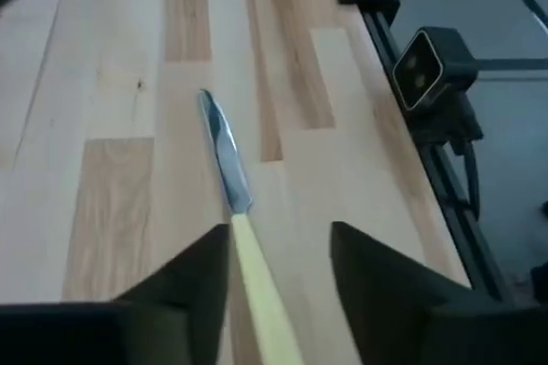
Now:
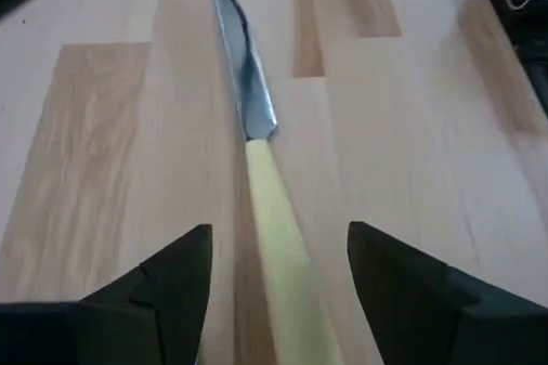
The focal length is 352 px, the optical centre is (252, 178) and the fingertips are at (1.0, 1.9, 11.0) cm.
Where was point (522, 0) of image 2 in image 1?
[413, 103]
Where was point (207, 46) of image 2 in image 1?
[196, 138]
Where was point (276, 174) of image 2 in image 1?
[255, 239]
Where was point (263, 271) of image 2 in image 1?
[250, 311]
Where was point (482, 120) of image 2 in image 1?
[388, 189]
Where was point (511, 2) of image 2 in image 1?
[406, 104]
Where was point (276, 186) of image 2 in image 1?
[255, 249]
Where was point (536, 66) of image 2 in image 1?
[426, 148]
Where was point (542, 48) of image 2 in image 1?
[429, 135]
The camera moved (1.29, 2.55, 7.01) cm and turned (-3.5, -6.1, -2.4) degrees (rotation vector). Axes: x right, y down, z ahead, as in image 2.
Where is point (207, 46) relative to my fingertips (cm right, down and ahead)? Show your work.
Same point in image 1: (196, 138)
Lens distortion: small
Without the rotation = (196, 138) rotated by (3.5, 6.1, 2.4) degrees = (236, 115)
Disparity in y = 115 - 46 = 69 px
Pixels from centre = 115 - 178 = -63 px
Depth = (focal length * move down - pixels from centre * move ahead) / disparity = (352 * 2.55 - (-63) * 7.01) / 69 = (897.6 - (-441.63)) / 69 = 1339.23 / 69 = 19.4 cm
Right of the camera = (x - centre x) * depth / focal length = (207 - 252) * 19.4 / 352 = -2.5 cm
Down from the camera = (y - centre y) * depth / focal length = (46 - 178) * 19.4 / 352 = -7.3 cm
Offset = (right, down, depth) - fingertips = (-2.5, -7.3, 19.4) - (1.0, 1.9, 11.0) = (-3.5, -9.2, 8.4) cm
If I closed now, would that point be between the fingertips? no
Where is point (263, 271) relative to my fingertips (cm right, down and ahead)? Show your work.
Same point in image 1: (250, 311)
Lens distortion: small
Without the rotation = (250, 311) rotated by (3.5, 6.1, 2.4) degrees = (282, 288)
Disparity in x = 282 - 263 = 19 px
Pixels from centre = 282 - 252 = 30 px
Depth = (focal length * move right - pixels from centre * move ahead) / disparity = (352 * 1.29 - 30 * 7.01) / 19 = (454.08 - 210.3) / 19 = 243.78 / 19 = 12.8 cm
Right of the camera = (x - centre x) * depth / focal length = (263 - 252) * 12.8 / 352 = 0.4 cm
Down from the camera = (y - centre y) * depth / focal length = (271 - 178) * 12.8 / 352 = 3.4 cm
Offset = (right, down, depth) - fingertips = (0.4, 3.4, 12.8) - (1.0, 1.9, 11.0) = (-0.6, 1.5, 1.8) cm
If I closed now, would that point be between the fingertips? no
